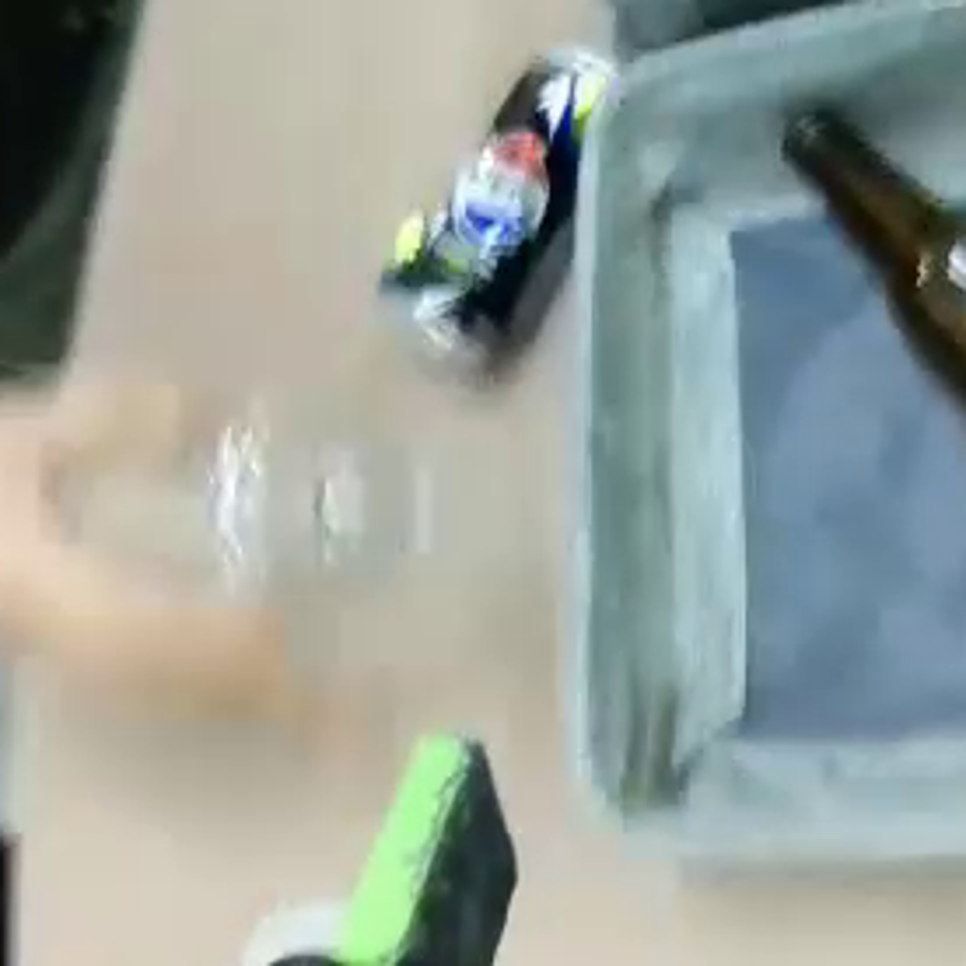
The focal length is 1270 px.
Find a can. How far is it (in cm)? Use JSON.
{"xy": [474, 264], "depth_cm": 49.4}
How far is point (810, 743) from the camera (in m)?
0.426
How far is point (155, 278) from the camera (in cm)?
60.9
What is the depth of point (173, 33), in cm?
66.5
